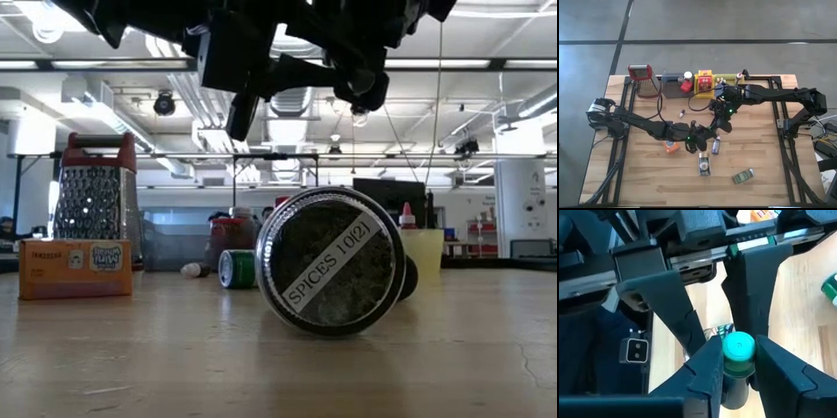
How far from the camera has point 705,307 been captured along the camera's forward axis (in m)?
0.41

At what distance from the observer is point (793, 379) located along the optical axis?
0.212 ft

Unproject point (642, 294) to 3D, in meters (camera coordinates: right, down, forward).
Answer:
(-0.024, -0.008, 0.105)

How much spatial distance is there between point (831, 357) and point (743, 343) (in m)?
0.22

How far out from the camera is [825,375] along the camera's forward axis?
0.07 meters

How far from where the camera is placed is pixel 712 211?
0.11 m

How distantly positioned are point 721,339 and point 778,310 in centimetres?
24.0

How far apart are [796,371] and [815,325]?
9.55 inches

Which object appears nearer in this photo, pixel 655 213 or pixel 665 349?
pixel 655 213

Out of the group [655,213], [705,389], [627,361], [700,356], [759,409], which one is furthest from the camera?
[627,361]

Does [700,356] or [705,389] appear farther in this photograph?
[700,356]

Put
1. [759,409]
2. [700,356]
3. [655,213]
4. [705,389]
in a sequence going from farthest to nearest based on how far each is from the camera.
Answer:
[759,409] → [655,213] → [700,356] → [705,389]

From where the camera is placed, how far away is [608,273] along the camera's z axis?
12.6cm

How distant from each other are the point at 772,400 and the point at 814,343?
22.9 centimetres

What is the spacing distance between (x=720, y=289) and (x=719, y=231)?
0.935ft

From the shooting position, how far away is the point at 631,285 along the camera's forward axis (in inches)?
4.08

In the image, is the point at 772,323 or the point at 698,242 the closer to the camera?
the point at 698,242

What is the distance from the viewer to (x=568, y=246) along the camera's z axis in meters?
0.11

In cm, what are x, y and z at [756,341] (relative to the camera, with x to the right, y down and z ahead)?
(2.5, 1.2, 10.0)

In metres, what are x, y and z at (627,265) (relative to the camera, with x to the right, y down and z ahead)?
(-0.033, -0.023, 0.113)

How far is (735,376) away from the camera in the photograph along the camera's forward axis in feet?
0.34

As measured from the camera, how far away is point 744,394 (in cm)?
12.8

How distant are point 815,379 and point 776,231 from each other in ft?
0.32
